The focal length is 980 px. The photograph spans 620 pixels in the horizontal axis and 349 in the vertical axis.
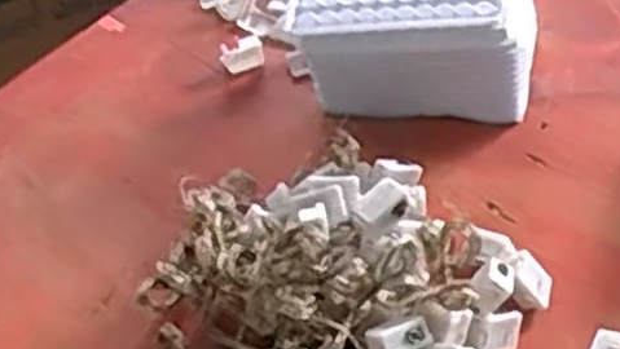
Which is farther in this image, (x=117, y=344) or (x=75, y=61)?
(x=75, y=61)

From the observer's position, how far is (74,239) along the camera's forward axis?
1.924 ft

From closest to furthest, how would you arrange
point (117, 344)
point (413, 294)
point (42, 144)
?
point (413, 294), point (117, 344), point (42, 144)

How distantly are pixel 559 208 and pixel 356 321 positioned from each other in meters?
0.145

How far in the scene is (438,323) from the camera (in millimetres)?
451

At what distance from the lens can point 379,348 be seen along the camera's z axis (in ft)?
1.457

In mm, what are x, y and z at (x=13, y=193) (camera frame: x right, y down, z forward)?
(-175, 10, 623)

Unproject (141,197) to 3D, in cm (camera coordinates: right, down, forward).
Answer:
(-9.5, 1.2, 58.7)

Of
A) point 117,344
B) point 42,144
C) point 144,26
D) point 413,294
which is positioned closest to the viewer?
point 413,294

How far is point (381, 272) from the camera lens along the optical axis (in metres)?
0.474

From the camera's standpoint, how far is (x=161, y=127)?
62.7 centimetres

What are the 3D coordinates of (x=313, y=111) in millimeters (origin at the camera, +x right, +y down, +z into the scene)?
(3, -41, 640)

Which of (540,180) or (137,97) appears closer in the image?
(540,180)

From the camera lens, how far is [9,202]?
2.030 ft

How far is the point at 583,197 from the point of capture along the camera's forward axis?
1.770ft

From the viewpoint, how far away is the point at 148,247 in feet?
1.841

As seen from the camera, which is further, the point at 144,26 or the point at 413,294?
the point at 144,26

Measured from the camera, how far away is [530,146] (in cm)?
57.3

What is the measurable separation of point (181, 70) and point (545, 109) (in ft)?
0.806

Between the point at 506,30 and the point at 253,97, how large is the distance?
0.179 meters

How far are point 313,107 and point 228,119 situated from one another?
2.17 inches

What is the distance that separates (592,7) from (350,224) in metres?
0.275

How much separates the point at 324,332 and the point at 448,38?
0.195 m
